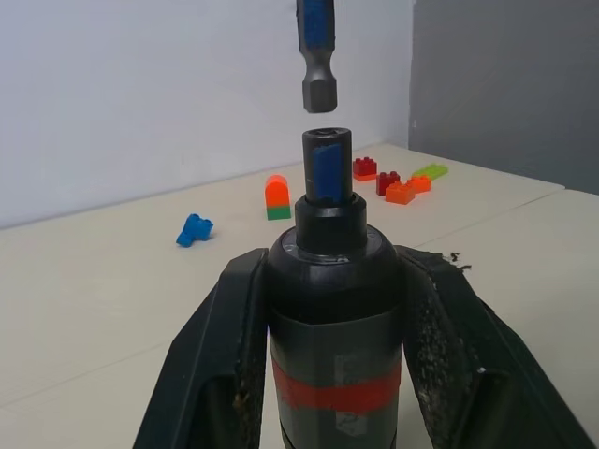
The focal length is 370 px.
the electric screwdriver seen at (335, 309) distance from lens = 7.7 centimeters
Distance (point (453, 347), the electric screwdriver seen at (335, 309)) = 2.4 centimeters
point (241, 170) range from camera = 69.7 centimeters
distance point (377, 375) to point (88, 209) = 63.1 centimeters
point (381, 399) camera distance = 8.8 centimeters
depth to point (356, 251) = 8.2 centimeters
